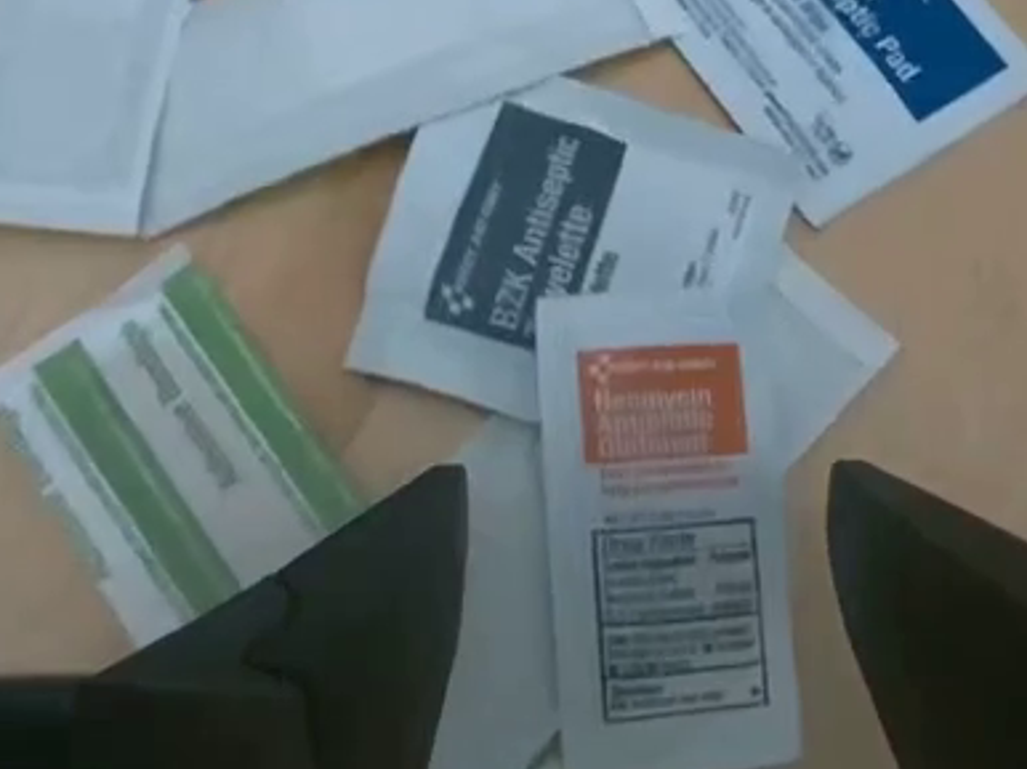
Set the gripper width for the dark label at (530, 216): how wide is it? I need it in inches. 0.8 in.
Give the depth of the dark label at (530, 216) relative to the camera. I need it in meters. 0.126 m.
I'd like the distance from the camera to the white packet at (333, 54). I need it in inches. 5.2 in.
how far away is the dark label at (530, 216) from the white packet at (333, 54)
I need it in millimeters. 41 mm.
